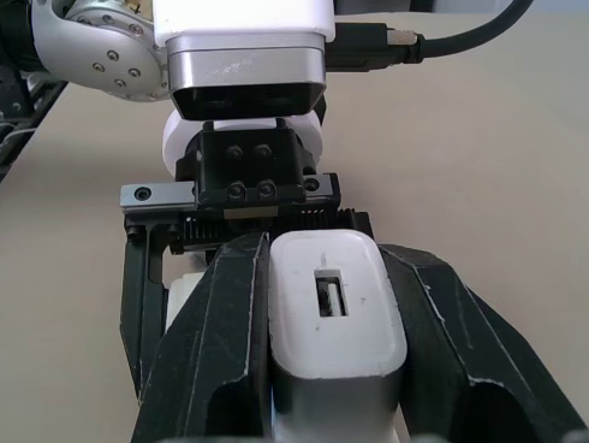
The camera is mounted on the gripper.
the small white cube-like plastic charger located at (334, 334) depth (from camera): 7.8 cm.
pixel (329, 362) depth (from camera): 7.4 cm.
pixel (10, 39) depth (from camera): 21.9 cm.
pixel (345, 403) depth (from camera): 7.6 cm.
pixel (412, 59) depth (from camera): 15.6 cm.
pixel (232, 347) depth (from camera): 6.2 cm.
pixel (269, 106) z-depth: 14.2 cm.
